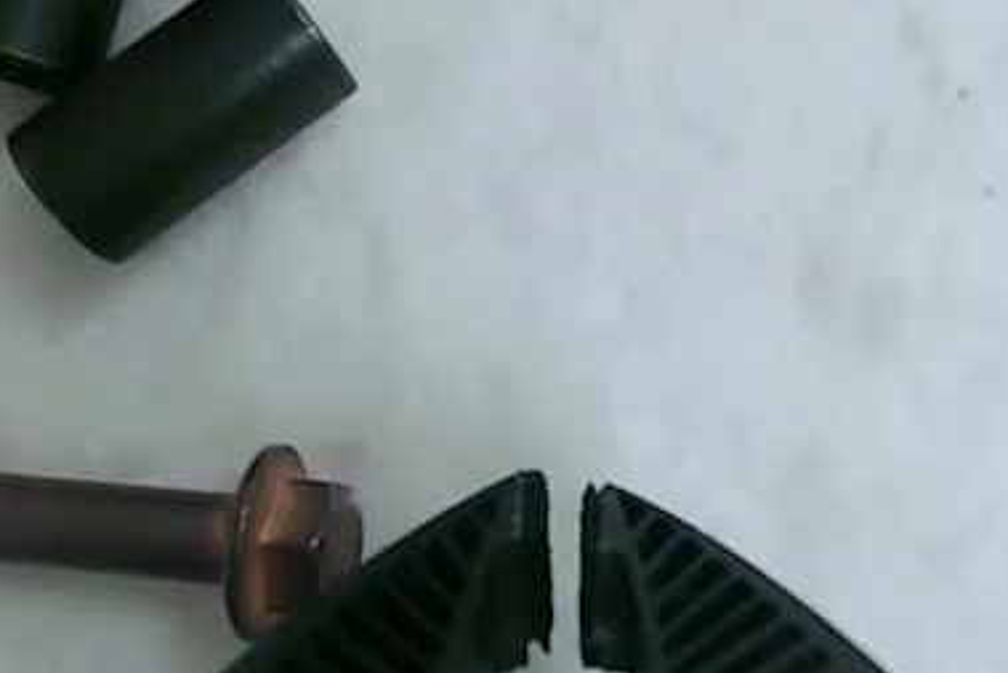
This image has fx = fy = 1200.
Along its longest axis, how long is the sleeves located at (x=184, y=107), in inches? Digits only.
1.4
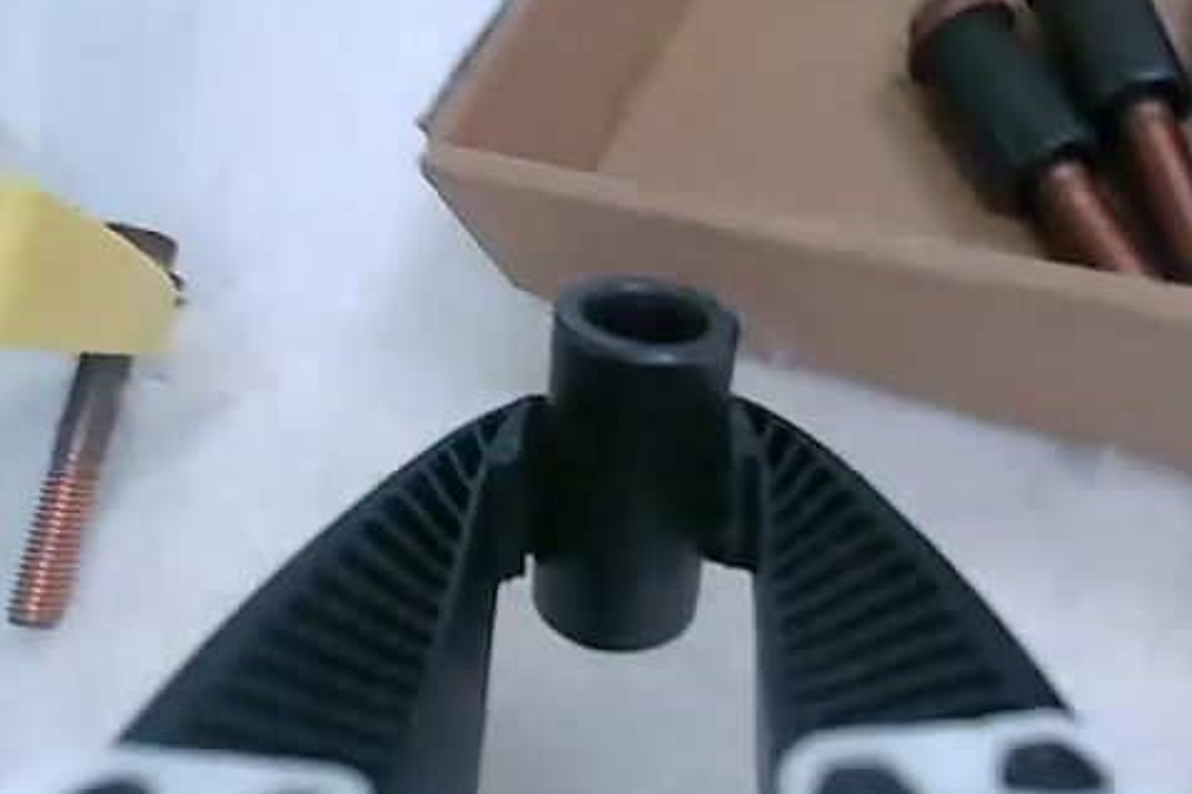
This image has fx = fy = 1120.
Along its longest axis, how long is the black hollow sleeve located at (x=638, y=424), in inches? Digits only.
1.6
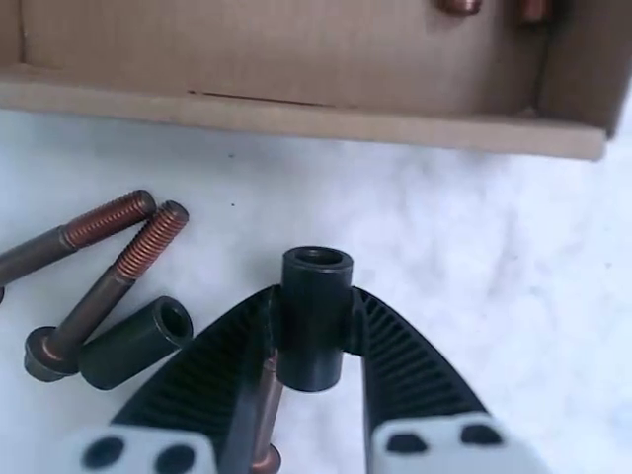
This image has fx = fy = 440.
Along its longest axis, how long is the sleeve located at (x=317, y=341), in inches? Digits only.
1.6
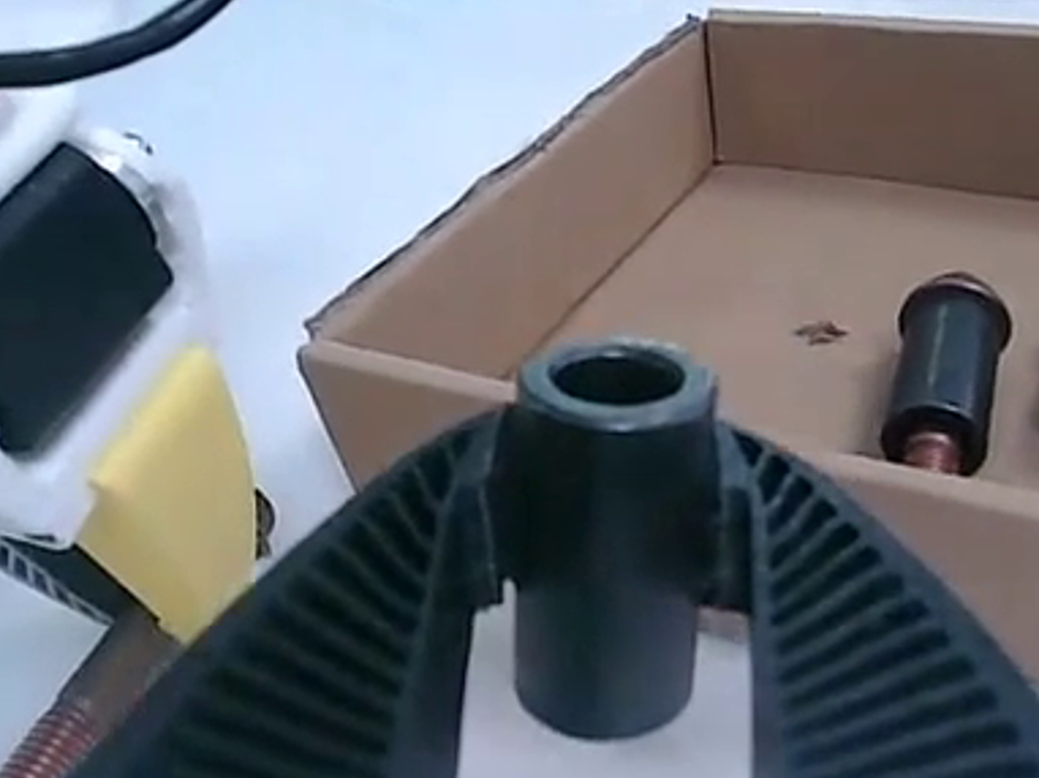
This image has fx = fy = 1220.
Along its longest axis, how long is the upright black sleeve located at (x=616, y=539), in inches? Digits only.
1.5
